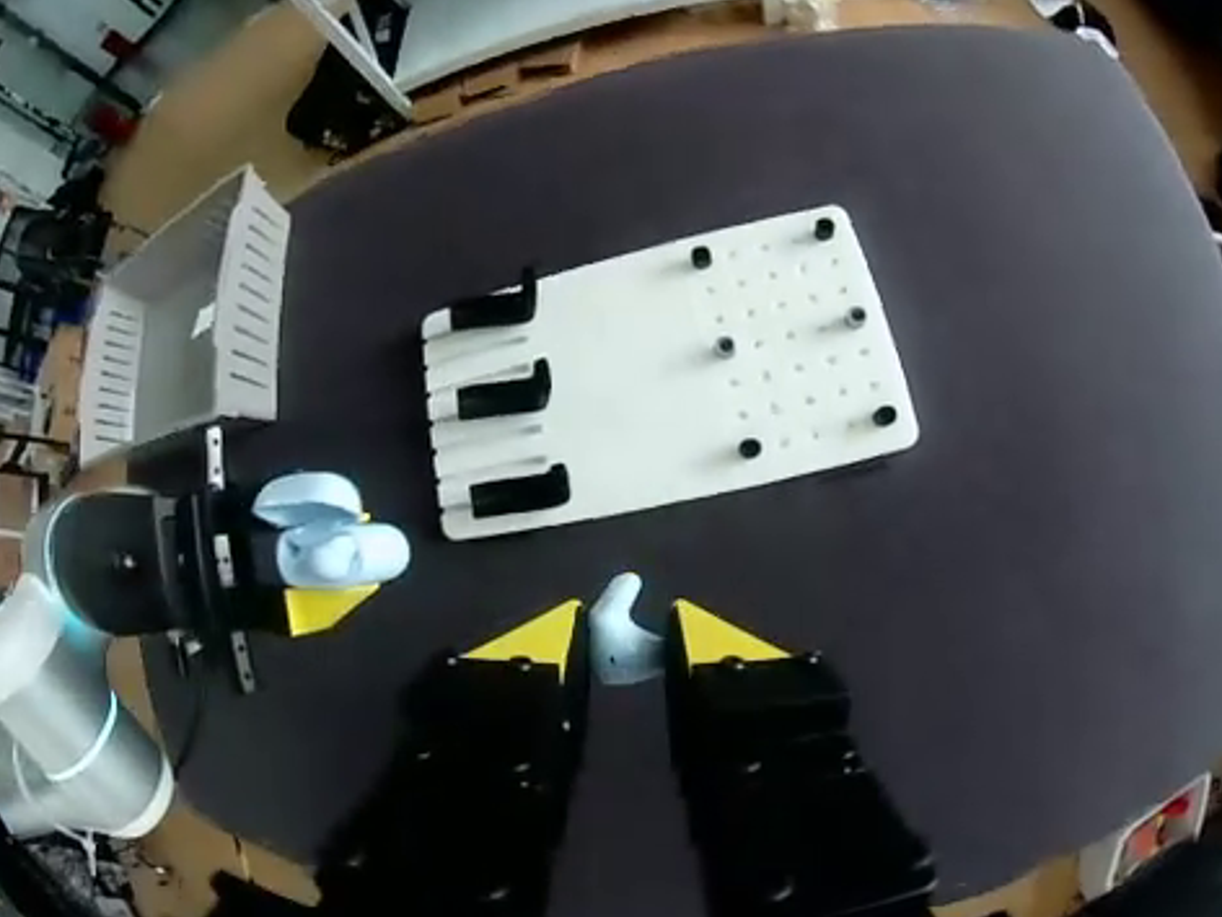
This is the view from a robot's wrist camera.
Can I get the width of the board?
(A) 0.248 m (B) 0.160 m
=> (B)
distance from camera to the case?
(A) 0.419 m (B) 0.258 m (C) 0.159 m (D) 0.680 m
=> (C)
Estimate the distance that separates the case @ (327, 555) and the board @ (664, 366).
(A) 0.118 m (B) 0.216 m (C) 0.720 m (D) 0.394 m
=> (B)
